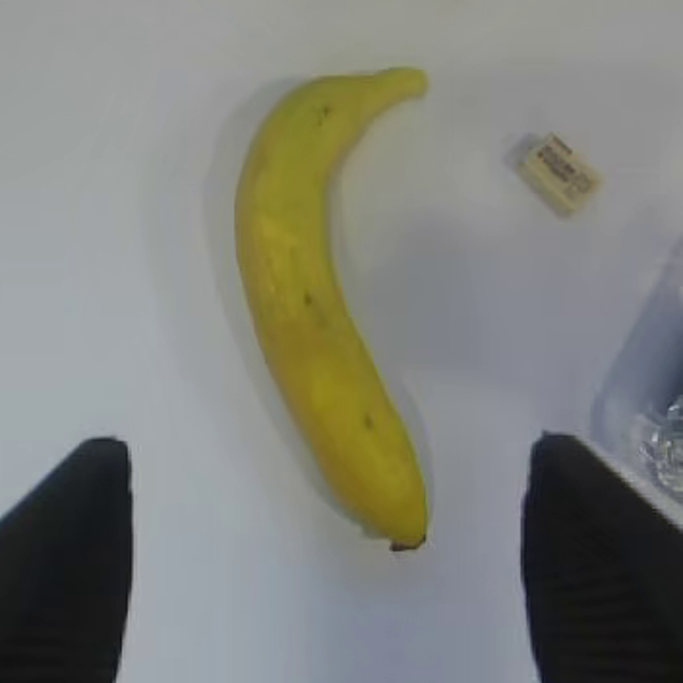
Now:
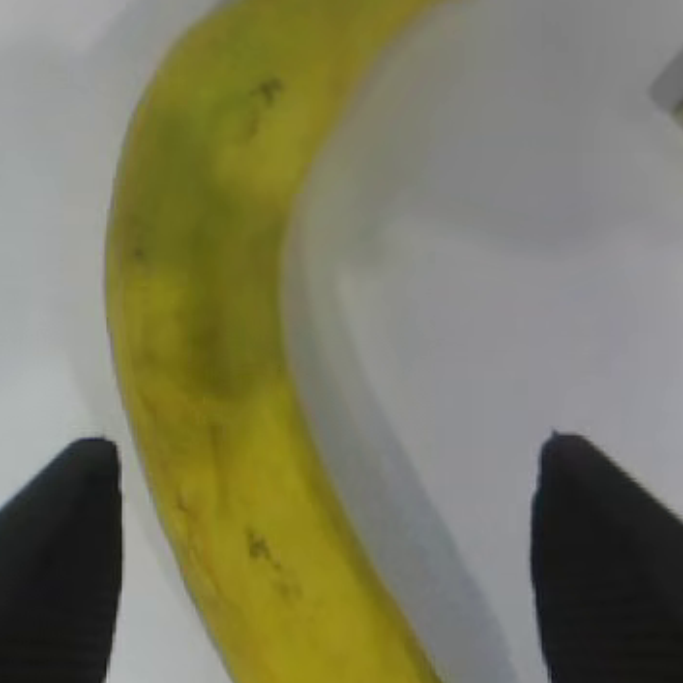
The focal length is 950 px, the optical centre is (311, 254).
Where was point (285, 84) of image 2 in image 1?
[332, 109]
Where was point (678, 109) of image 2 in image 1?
[515, 166]
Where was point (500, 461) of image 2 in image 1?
[424, 328]
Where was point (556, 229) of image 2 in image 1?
[455, 216]
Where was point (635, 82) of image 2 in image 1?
[494, 153]
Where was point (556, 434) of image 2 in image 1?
[453, 319]
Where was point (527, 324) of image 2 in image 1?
[439, 260]
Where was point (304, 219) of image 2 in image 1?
[329, 196]
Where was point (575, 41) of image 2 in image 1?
[465, 131]
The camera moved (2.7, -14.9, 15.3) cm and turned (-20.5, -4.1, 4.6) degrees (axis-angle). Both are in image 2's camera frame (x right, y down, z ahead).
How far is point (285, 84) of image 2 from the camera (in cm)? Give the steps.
In image 1: (332, 109)
Lens distortion: small
Without the rotation = (332, 109) rotated by (20.5, 4.1, -4.6) degrees = (380, -282)
Disparity in y = -282 - 84 = -366 px
Pixels from centre = -282 - 254 = -536 px
Depth = (focal length * move down - pixels from centre * move ahead) / disparity = (950 * (-14.9) - (-536) * 15.3) / (-366) = (-14155 - (-8200.8)) / (-366) = -5954.2 / (-366) = 16.3 cm
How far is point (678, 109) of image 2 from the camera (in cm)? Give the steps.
In image 1: (515, 166)
Lens distortion: small
Without the rotation = (515, 166) rotated by (20.5, 4.1, -4.6) degrees = (591, -233)
Disparity in y = -233 - 109 = -342 px
Pixels from centre = -233 - 254 = -487 px
Depth = (focal length * move down - pixels from centre * move ahead) / disparity = (950 * (-14.9) - (-487) * 15.3) / (-342) = (-14155 - (-7451.1)) / (-342) = -6703.9 / (-342) = 19.6 cm
